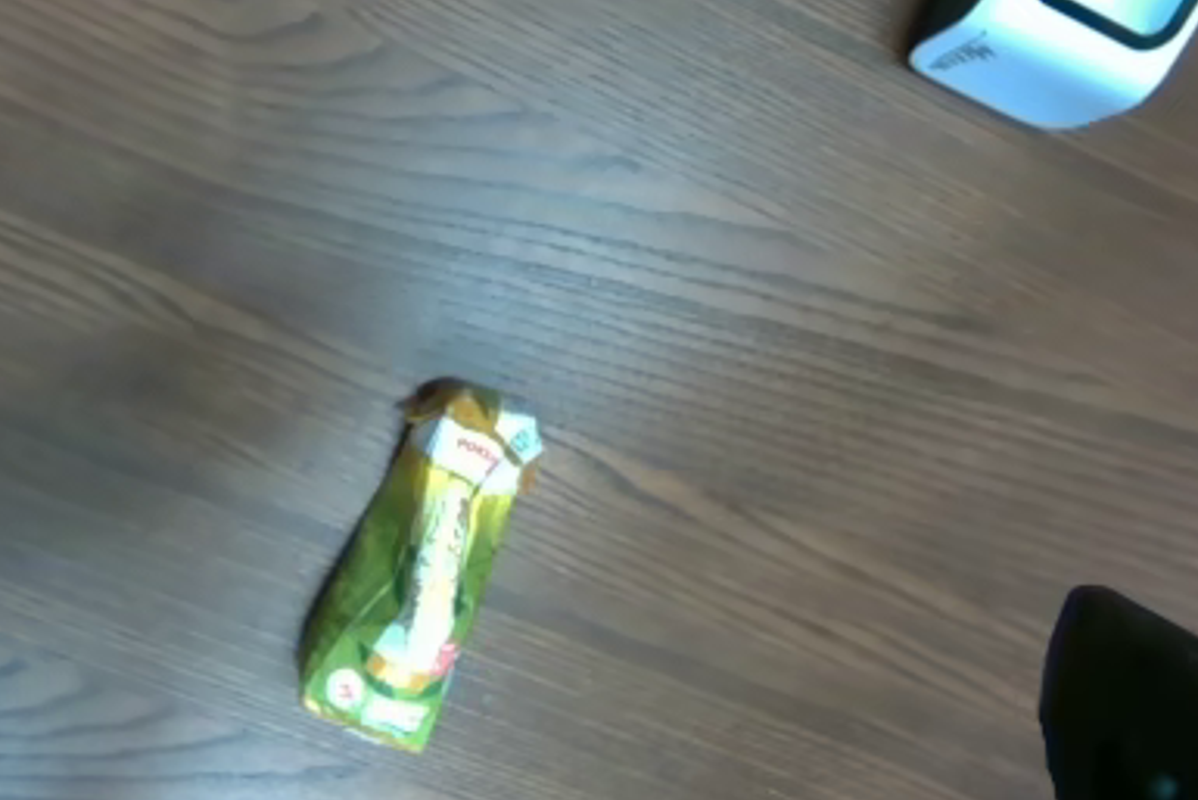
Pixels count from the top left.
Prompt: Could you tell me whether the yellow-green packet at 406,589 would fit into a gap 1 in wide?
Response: no

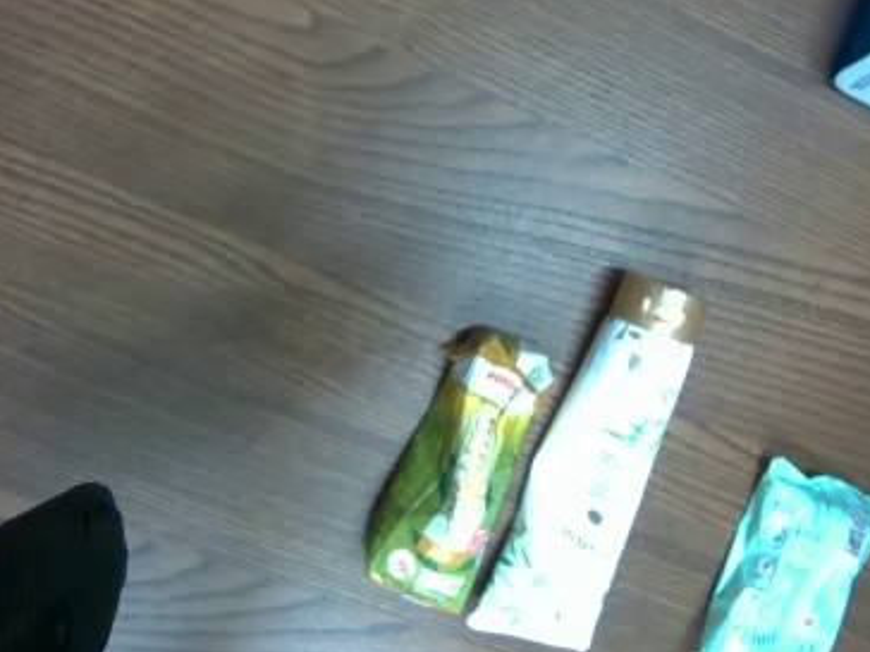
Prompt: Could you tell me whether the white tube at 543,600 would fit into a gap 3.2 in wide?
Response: yes

